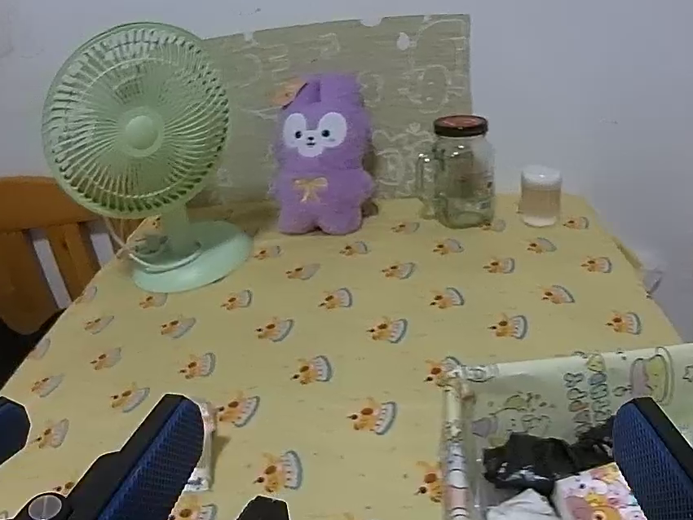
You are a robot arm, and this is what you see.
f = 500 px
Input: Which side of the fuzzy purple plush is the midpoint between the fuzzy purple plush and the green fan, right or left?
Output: left
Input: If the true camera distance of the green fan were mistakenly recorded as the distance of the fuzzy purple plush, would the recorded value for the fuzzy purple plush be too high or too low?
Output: too low
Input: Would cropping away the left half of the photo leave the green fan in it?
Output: no
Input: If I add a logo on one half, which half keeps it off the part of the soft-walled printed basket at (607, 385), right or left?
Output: left
